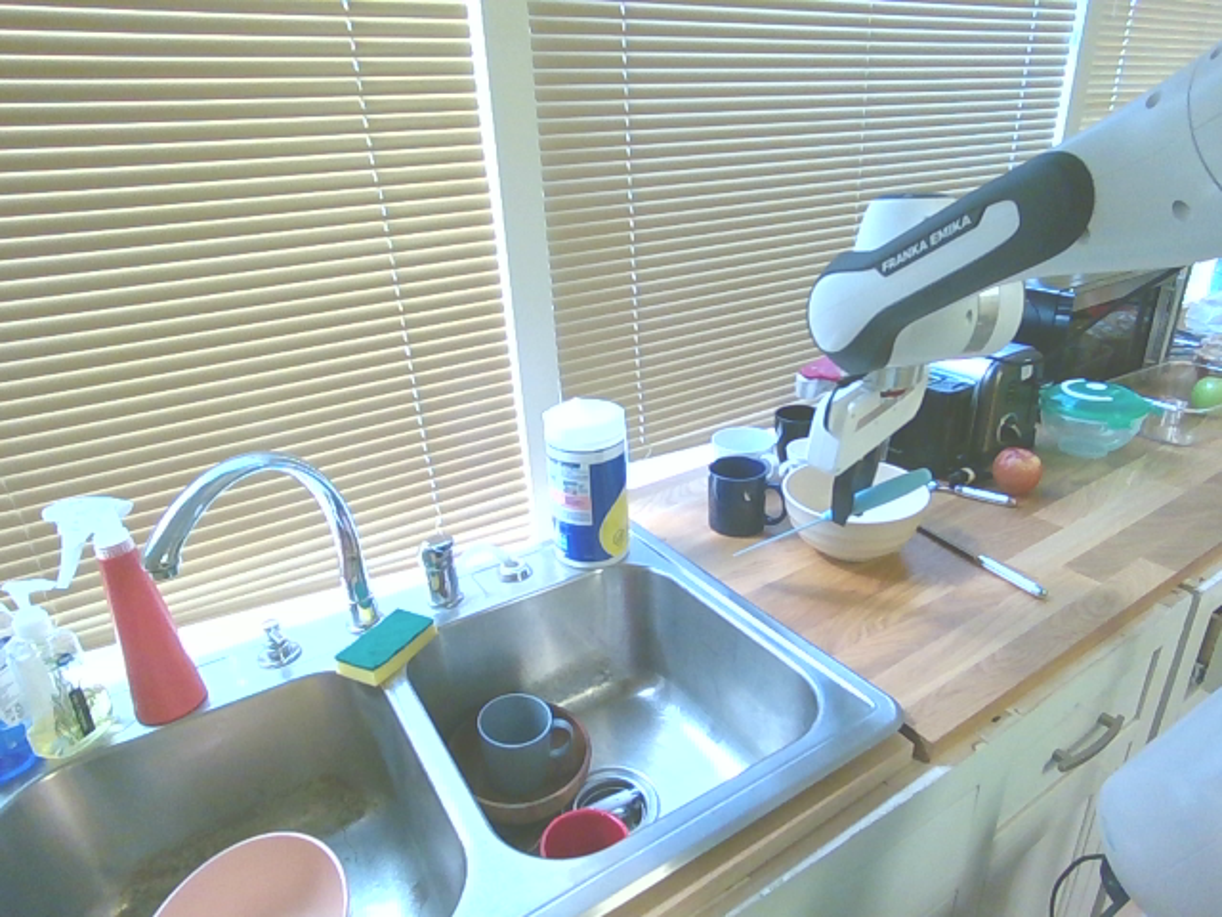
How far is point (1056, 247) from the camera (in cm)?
45.1
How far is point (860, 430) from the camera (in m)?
0.750
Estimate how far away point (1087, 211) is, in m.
0.435
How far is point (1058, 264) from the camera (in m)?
0.464
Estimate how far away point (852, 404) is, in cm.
71.6
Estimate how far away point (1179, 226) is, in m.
0.416
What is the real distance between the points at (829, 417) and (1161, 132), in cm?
35.2
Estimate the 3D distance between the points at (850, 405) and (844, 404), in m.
0.005
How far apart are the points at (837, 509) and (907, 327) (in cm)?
31.2
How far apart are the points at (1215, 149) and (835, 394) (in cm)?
35.8
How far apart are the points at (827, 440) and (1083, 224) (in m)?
0.317
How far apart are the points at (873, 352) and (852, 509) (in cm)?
28.0
